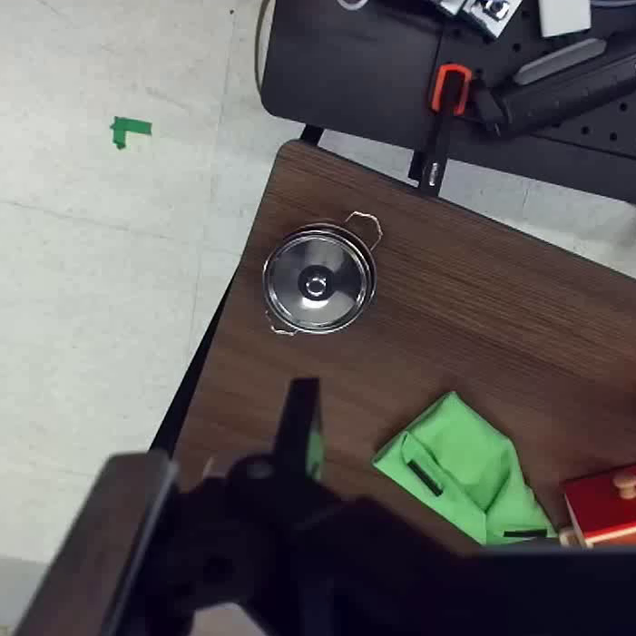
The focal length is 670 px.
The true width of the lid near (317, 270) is 3.8 in.
